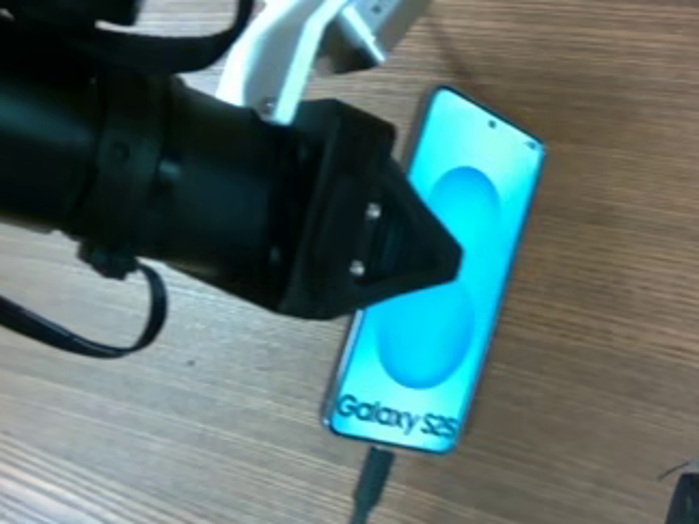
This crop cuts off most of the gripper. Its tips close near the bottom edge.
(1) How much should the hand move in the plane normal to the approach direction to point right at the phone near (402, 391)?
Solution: Right 0.03 m; down 0.10 m
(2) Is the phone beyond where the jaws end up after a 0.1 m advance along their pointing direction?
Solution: Yes
